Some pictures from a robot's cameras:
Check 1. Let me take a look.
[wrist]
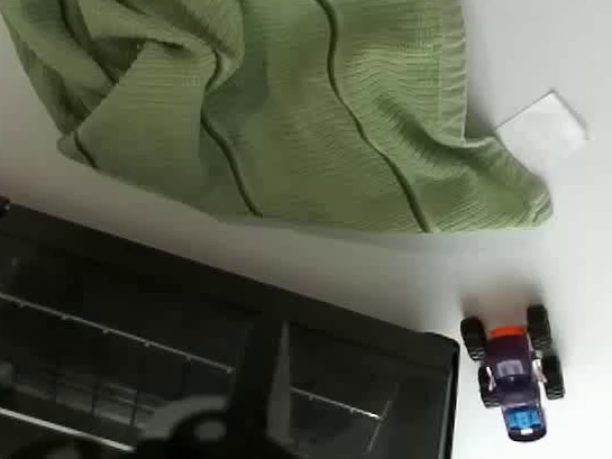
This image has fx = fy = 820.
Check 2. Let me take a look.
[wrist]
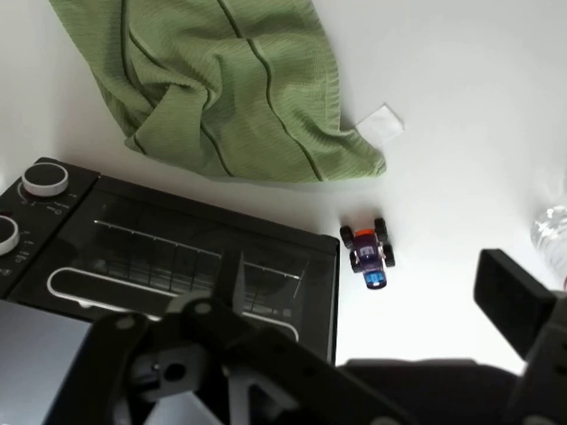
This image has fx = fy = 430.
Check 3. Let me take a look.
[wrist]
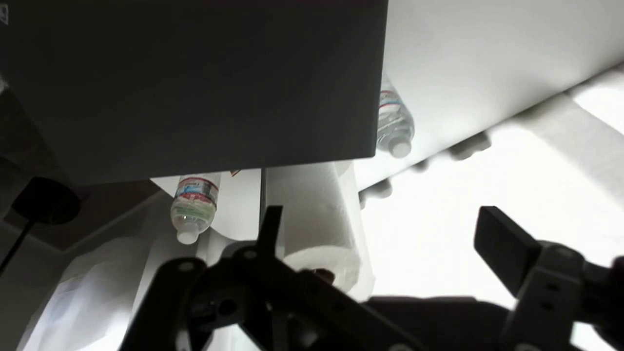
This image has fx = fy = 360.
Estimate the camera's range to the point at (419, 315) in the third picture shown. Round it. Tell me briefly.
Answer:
Maybe 9 centimetres.
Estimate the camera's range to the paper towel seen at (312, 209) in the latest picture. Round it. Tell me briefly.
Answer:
About 45 centimetres.
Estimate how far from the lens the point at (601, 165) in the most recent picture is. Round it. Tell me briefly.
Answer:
Around 54 centimetres.
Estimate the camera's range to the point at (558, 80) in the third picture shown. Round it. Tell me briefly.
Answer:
I'd say 62 centimetres.
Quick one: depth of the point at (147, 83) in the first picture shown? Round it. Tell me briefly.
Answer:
Somewhere near 43 centimetres.
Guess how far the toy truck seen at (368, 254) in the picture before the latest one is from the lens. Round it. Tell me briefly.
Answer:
It's roughly 49 centimetres from the lens.
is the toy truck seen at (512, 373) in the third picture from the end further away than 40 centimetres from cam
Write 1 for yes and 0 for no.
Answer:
1
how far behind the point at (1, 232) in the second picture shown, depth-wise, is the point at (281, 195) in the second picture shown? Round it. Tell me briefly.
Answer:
The gap is 12 centimetres.
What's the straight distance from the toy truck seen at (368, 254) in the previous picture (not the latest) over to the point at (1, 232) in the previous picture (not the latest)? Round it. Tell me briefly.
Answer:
approx 37 centimetres
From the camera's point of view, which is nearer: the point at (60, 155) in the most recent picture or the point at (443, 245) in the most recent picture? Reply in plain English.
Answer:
Looks like the point at (60, 155) in the most recent picture.
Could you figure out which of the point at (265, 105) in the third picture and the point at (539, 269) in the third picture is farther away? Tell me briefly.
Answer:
Probably the point at (265, 105) in the third picture.
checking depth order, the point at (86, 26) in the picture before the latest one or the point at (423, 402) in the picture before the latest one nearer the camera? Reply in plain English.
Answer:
the point at (423, 402) in the picture before the latest one
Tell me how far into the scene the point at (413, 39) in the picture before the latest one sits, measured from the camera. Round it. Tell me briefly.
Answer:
Maybe 41 centimetres.
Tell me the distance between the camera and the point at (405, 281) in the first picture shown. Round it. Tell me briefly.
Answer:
About 52 centimetres from the camera.
